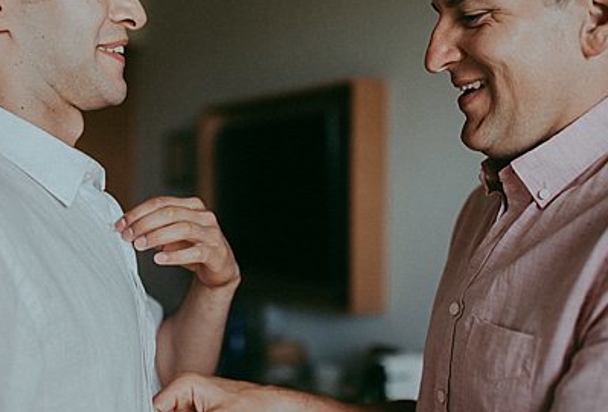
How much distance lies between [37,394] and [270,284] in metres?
1.93

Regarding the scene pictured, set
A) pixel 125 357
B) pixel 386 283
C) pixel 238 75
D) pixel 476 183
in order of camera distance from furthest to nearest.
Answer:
pixel 238 75 → pixel 386 283 → pixel 476 183 → pixel 125 357

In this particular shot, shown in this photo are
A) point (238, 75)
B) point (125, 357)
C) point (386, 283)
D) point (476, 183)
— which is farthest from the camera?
point (238, 75)

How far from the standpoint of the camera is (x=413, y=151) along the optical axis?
2251mm

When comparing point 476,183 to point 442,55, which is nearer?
point 442,55

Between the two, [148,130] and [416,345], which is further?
[148,130]

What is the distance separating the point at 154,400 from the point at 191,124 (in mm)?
2156

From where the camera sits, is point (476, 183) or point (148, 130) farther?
point (148, 130)

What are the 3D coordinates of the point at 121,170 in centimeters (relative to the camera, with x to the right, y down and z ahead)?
(-80, -16, 355)

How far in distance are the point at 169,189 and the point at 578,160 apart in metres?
2.48

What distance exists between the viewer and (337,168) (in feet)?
8.01

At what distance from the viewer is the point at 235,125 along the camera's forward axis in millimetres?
2869

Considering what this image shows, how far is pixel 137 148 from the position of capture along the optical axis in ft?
11.2

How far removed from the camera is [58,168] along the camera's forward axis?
3.00 feet

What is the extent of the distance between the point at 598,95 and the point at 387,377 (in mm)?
1284

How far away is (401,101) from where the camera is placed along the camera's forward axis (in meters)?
2.30

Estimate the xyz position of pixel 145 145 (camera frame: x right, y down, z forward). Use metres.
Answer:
(-0.65, -0.25, 3.33)

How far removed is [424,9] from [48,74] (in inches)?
54.5

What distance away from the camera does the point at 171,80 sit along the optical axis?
3.07 m

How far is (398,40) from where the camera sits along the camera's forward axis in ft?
7.43

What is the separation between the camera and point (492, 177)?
104 centimetres

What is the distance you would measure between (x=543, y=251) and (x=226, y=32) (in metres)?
1.96

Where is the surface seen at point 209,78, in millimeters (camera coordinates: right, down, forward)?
(-337, -453, 2917)
